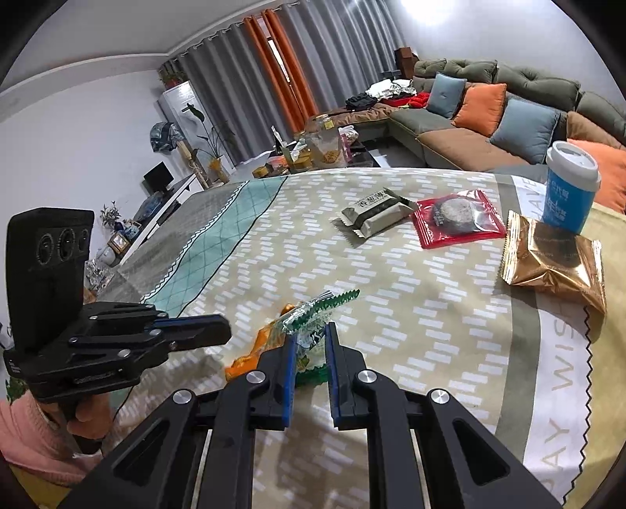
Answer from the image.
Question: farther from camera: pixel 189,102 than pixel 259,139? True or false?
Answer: false

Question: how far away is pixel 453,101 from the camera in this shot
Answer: approximately 1.23 metres

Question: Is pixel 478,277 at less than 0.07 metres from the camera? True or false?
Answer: false

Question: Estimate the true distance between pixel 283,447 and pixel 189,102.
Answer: approximately 3.75 metres

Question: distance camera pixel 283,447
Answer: approximately 0.11 metres

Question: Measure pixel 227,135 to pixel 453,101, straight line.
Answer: approximately 3.10 metres

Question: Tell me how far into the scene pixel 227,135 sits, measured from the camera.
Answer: approximately 3.11 metres

